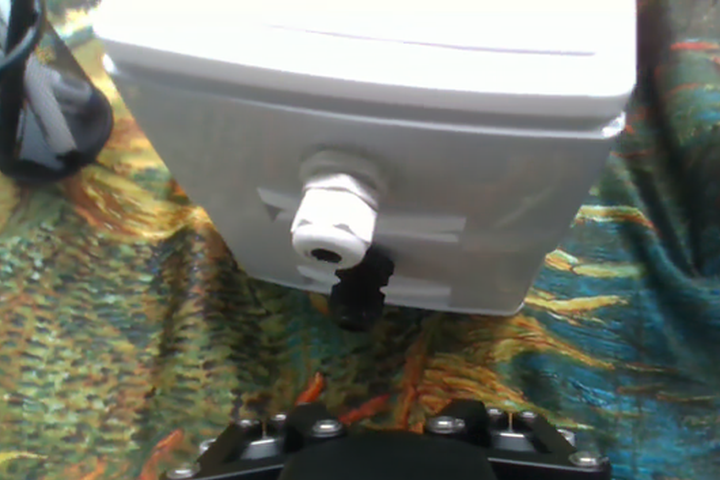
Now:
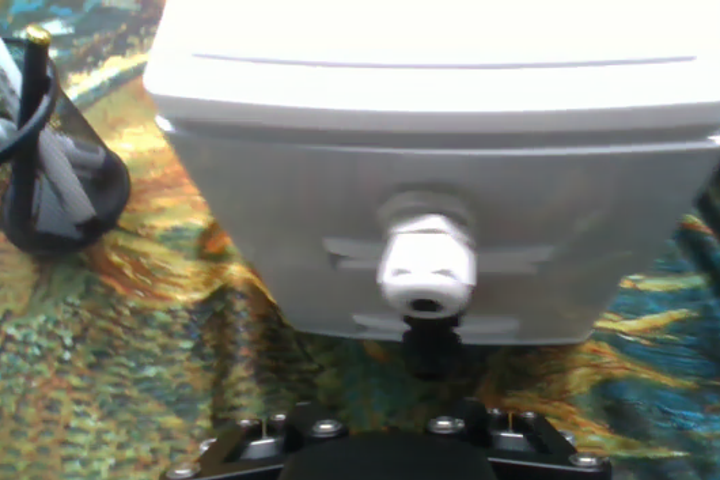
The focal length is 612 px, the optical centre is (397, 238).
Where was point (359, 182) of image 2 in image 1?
[281, 139]
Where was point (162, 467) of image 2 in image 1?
[110, 386]
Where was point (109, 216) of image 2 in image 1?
[89, 151]
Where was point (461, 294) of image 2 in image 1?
[358, 248]
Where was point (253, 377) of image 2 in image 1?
[201, 313]
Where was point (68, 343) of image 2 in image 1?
[38, 265]
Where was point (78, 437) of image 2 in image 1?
[37, 350]
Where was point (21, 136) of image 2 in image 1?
[5, 64]
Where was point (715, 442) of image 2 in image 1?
[620, 421]
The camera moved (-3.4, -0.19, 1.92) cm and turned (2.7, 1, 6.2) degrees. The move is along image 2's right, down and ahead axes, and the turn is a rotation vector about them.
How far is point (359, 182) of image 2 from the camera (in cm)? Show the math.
In image 1: (281, 139)
Lens distortion: small
Without the rotation = (281, 139) rotated by (-2.7, -1, -6.2) degrees = (262, 182)
Parallax in x = 262 - 359 = -97 px
Pixels from centre = 262 - 397 = -135 px
Depth = (focal length * move right - pixels from centre * move ahead) / parallax = (612 * (-3.4) - (-135) * 1.92) / (-97) = (-2080.8 - (-259.2)) / (-97) = -1821.6 / (-97) = 18.8 cm
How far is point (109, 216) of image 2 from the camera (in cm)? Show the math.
In image 1: (89, 151)
Lens distortion: small
Without the rotation = (89, 151) rotated by (-2.7, -1, -6.2) degrees = (71, 214)
Parallax in x = 71 - 109 = -38 px
Pixels from centre = 71 - 397 = -326 px
Depth = (focal length * move right - pixels from centre * move ahead) / parallax = (612 * (-3.4) - (-326) * 1.92) / (-38) = (-2080.8 - (-625.92)) / (-38) = -1454.88 / (-38) = 38.3 cm
